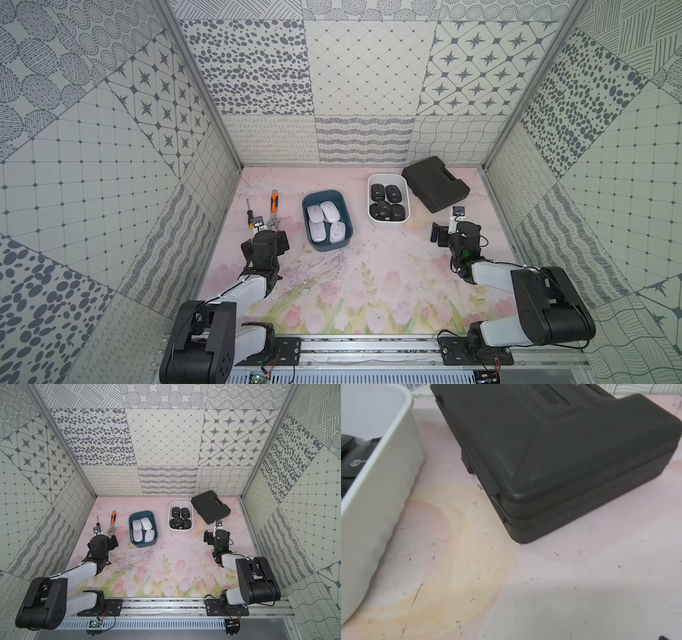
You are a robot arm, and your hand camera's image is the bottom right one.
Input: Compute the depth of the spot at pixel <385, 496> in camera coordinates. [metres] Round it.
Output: 0.20
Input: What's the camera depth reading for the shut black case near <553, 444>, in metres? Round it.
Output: 0.18
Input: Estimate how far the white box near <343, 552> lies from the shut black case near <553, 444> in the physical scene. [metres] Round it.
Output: 0.16
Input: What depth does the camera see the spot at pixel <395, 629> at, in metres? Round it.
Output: 0.18
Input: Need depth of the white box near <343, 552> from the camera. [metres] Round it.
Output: 0.16
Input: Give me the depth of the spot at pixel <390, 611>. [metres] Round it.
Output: 0.18
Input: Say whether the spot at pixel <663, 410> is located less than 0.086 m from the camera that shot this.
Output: No.
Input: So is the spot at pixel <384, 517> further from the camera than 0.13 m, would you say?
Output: Yes.
